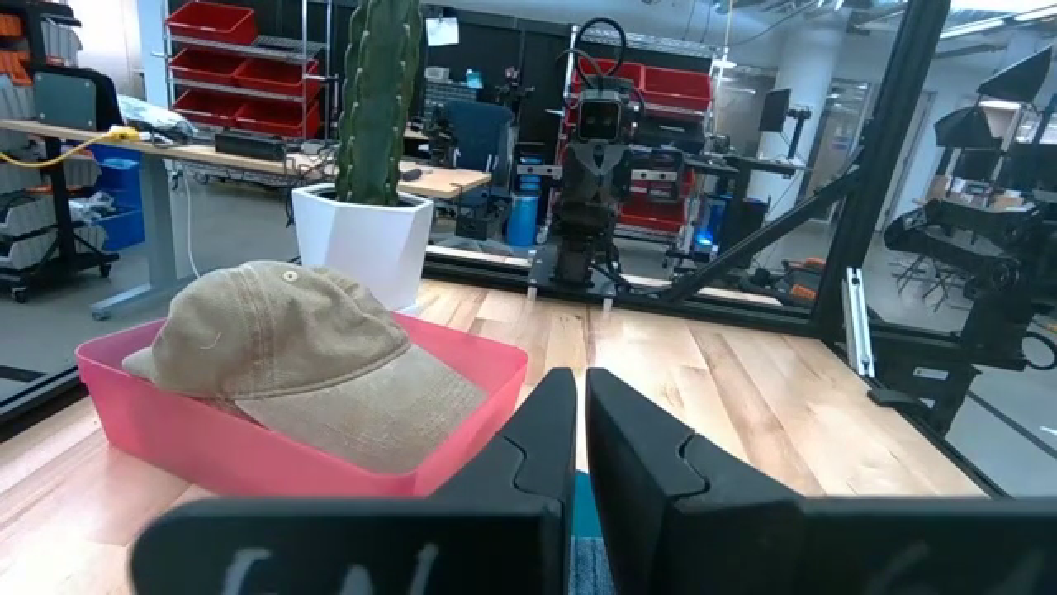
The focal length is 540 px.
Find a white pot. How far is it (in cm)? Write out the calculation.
Pixel: (365, 240)
Edges: (297, 232), (424, 256)
Apparent span = √((424 − 297)² + (256 − 232)²) = 129 px
True span ≈ 13.2 cm
Depth = focal length × true span ÷ apparent span = 540 × 13.2 ÷ 129 = 55.3 cm
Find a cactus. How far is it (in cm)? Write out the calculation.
Pixel: (372, 157)
Edges: (344, 97), (408, 104)
Apparent span = √((408 − 344)² + (104 − 97)²) = 64 px
True span ≈ 6.1 cm
Depth = focal length × true span ÷ apparent span = 540 × 6.1 ÷ 64 = 51.5 cm
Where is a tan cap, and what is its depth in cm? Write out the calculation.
Pixel: (281, 341)
Edges: (173, 300), (467, 416)
Apparent span = √((467 − 173)² + (416 − 300)²) = 316 px
True span ≈ 18.5 cm
Depth = focal length × true span ÷ apparent span = 540 × 18.5 ÷ 316 = 31.6 cm
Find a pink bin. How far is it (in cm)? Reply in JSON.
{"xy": [215, 448], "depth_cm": 31.6}
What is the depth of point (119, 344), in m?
0.36
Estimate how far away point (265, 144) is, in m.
2.21
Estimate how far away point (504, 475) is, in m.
0.06
